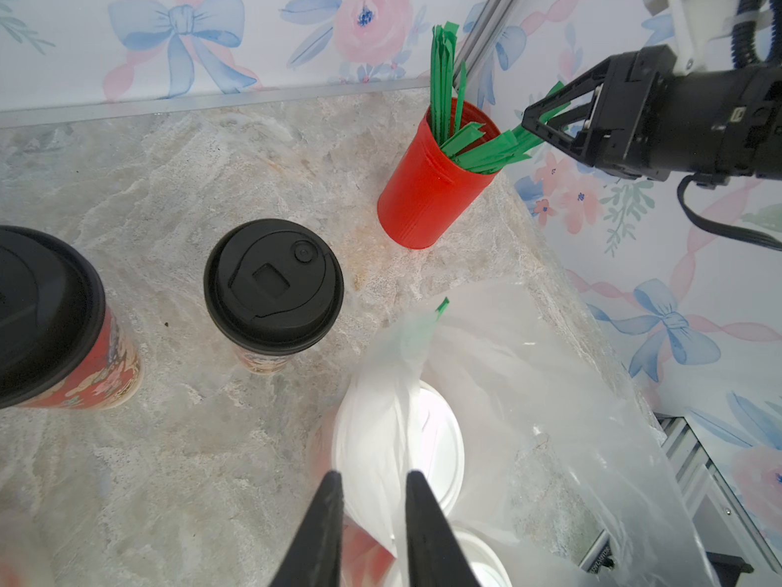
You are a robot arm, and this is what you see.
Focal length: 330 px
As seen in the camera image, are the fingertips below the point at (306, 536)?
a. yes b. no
b
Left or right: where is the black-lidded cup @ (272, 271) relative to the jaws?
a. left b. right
a
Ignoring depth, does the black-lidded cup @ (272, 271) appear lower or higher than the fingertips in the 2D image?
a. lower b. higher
b
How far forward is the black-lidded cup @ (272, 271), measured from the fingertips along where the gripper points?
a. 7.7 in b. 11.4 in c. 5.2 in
c
